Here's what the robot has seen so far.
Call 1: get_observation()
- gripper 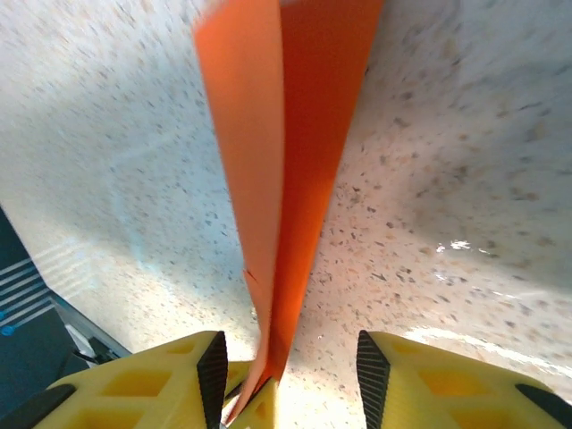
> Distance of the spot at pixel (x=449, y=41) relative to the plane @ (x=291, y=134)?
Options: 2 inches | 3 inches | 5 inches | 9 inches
2 inches
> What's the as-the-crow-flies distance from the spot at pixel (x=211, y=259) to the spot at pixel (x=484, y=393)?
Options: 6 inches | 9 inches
6 inches
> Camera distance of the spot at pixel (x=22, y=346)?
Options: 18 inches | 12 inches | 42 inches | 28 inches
28 inches
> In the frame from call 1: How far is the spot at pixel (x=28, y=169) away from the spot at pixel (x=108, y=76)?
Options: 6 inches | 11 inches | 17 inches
11 inches
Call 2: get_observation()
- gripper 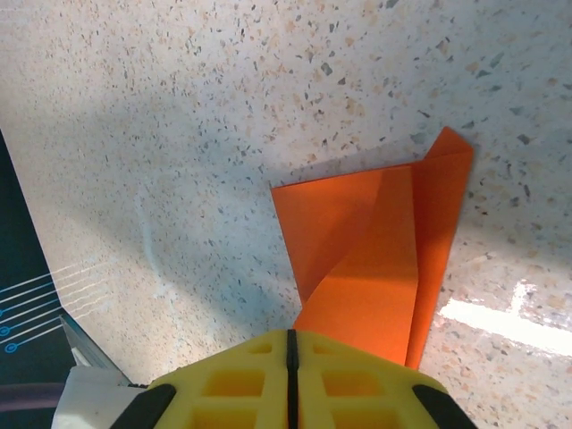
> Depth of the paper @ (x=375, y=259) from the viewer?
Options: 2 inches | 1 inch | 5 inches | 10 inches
5 inches
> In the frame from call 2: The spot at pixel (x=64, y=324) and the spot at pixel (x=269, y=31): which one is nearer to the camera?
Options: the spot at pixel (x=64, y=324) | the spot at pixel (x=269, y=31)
the spot at pixel (x=269, y=31)
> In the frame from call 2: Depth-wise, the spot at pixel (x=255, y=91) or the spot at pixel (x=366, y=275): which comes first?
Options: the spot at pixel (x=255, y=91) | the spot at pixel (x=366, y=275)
the spot at pixel (x=366, y=275)
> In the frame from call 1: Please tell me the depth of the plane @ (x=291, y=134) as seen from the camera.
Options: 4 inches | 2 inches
4 inches
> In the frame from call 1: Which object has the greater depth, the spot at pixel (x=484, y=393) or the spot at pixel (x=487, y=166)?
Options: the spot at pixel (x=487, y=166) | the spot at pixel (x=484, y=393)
the spot at pixel (x=487, y=166)
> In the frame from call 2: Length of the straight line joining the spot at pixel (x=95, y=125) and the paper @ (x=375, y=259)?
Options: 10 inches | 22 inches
10 inches
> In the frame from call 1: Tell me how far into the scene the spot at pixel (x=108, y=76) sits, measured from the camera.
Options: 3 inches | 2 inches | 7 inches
7 inches
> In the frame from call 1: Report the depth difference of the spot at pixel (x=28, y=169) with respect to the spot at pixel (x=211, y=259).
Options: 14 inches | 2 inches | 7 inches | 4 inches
7 inches
